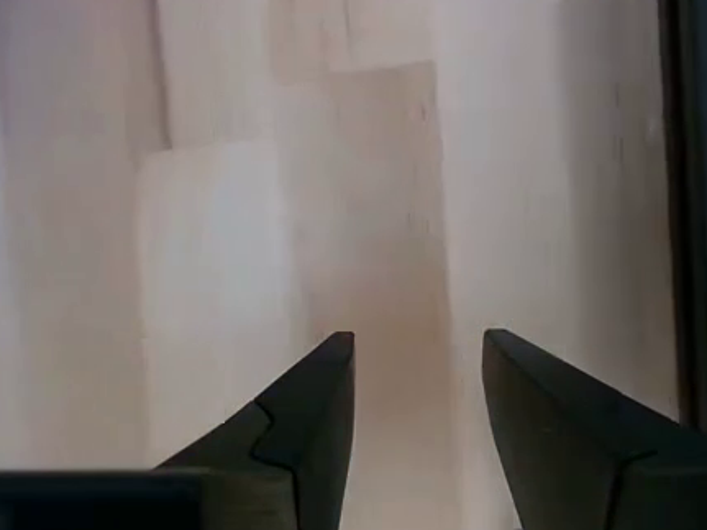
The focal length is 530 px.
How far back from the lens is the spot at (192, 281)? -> 15.3 cm.
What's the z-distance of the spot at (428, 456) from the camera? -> 14.0 cm.
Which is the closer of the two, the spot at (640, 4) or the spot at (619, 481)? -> The spot at (619, 481).
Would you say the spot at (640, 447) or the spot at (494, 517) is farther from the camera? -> The spot at (494, 517).
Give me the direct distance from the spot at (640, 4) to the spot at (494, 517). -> 13.3 cm.
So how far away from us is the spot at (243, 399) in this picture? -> 15.1 cm.
